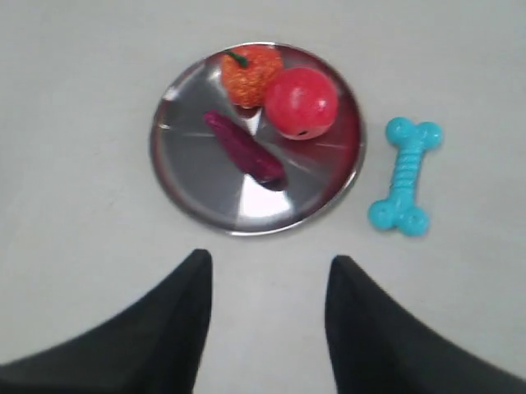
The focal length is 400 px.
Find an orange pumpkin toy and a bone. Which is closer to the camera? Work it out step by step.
Orange pumpkin toy: pixel (249, 66), depth: about 48.4 cm
Bone: pixel (397, 211), depth: about 42.1 cm
Depths: 42.1 < 48.4
Answer: bone
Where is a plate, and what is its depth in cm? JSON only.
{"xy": [198, 176], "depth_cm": 49.5}
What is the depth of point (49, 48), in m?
0.617
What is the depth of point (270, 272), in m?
0.443
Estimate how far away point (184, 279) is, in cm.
9.5
